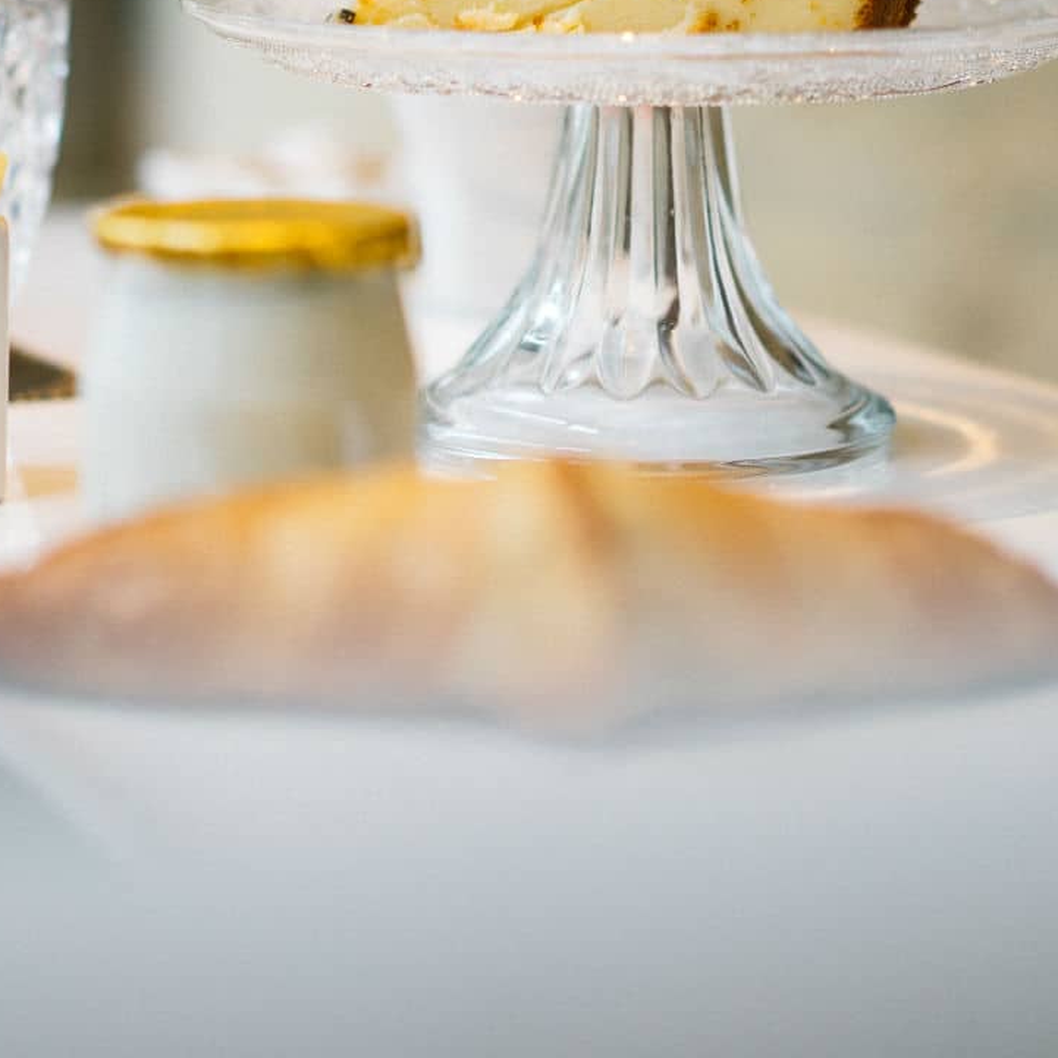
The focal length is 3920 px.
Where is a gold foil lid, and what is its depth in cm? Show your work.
Position in the image: (258, 234)
Endpoints: (96, 225), (417, 239)
Apparent size = √((417 − 96)² + (239 − 225)²) = 321 px
True size ≈ 6.4 cm
Distance from the camera = focal length × true size / apparent size = 3920 × 6.4 / 321 = 78.2 cm
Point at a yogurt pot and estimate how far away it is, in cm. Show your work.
Position in the image: (242, 347)
Endpoints: (84, 426), (411, 258)
Apparent size = √((411 − 84)² + (426 − 258)²) = 368 px
True size ≈ 7.3 cm
Distance from the camera = focal length × true size / apparent size = 3920 × 7.3 / 368 = 77.8 cm
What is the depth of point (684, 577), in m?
0.710
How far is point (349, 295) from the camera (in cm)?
78.5
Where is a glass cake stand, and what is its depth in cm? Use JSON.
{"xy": [659, 214], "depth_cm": 91.2}
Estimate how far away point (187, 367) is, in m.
0.781
